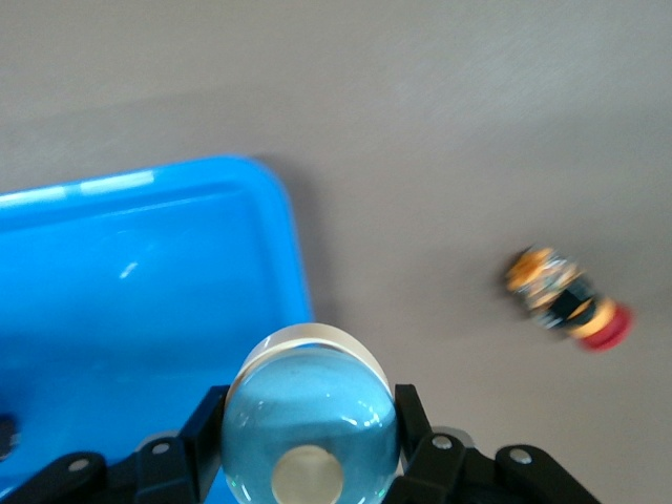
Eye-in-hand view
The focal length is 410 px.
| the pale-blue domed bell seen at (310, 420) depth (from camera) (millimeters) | 118 |
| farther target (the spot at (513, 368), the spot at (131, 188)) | spot at (513, 368) |
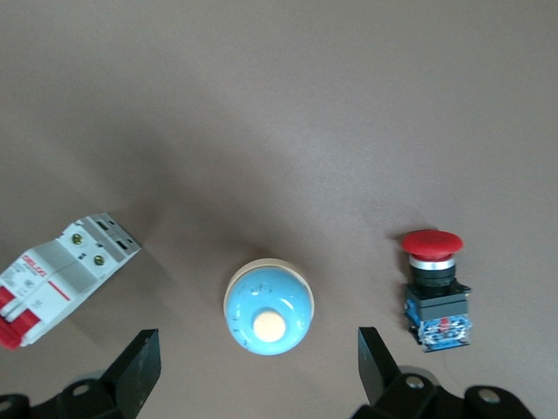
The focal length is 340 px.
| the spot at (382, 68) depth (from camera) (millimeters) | 227 |
